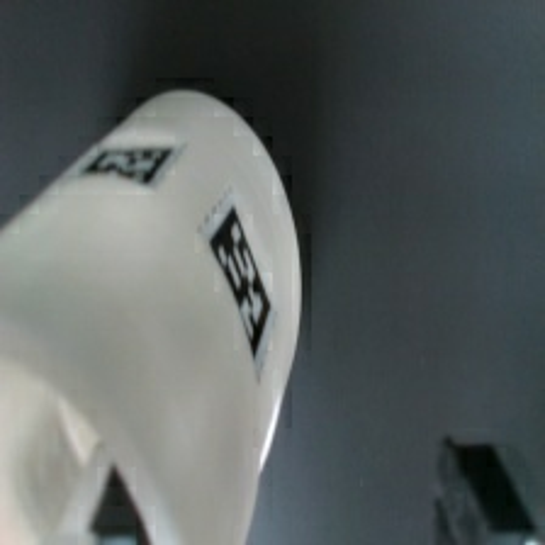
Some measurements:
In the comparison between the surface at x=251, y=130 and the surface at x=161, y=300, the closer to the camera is the surface at x=161, y=300.
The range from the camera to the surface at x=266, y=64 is 14.2 centimetres.
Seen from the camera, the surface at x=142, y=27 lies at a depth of 14.3 centimetres.
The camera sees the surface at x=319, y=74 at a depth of 14.1 centimetres.
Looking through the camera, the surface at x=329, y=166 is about 14.6 centimetres away.
